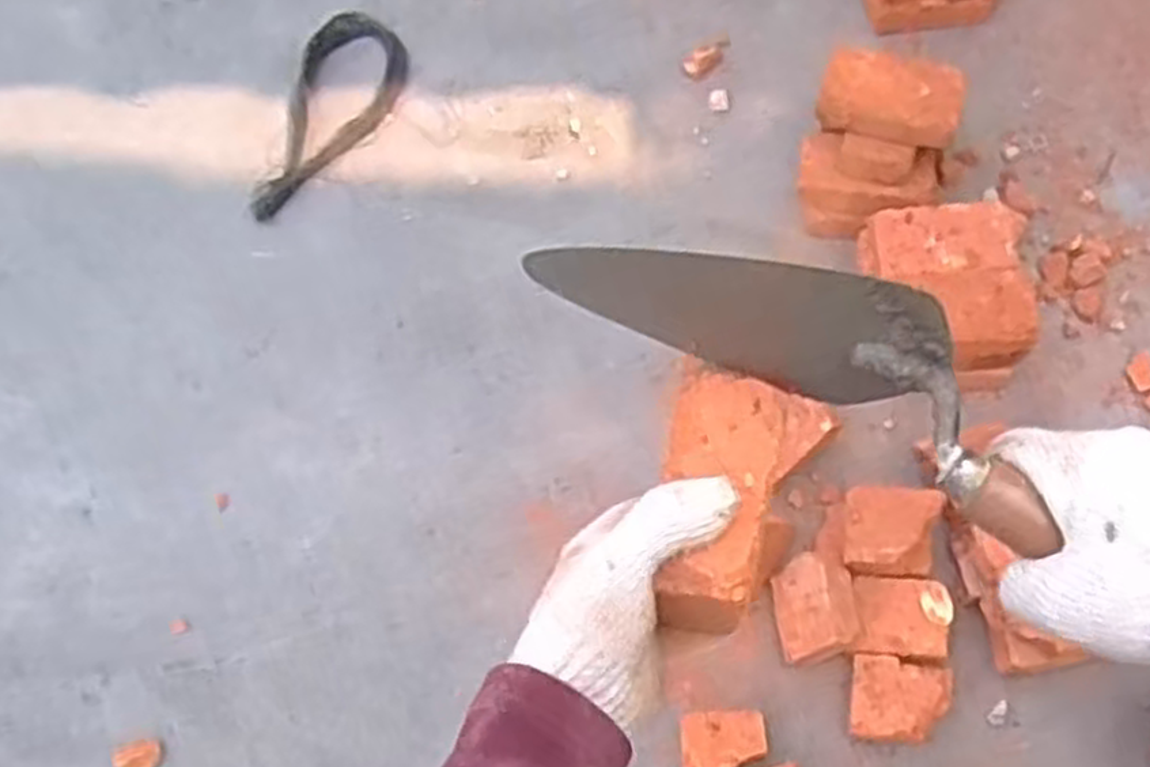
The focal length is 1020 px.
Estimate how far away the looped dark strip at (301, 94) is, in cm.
161.6
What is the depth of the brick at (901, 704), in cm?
131.9
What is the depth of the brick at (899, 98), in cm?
146.5
